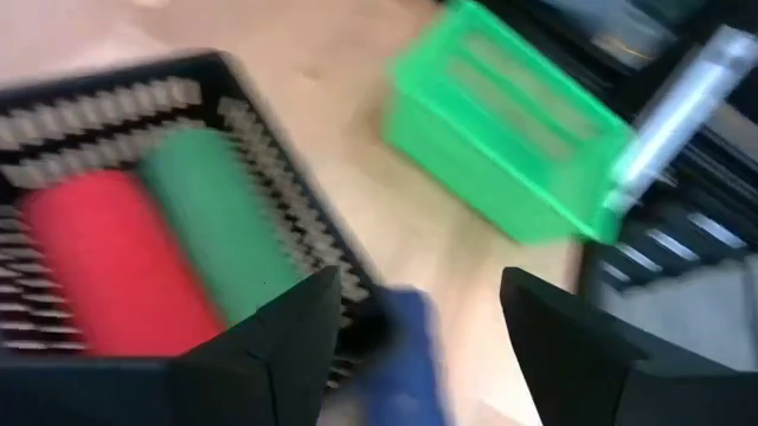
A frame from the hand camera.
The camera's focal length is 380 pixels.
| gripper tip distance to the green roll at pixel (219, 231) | 100 mm |
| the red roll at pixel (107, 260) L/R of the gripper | Left |
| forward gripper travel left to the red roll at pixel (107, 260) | 34 mm |
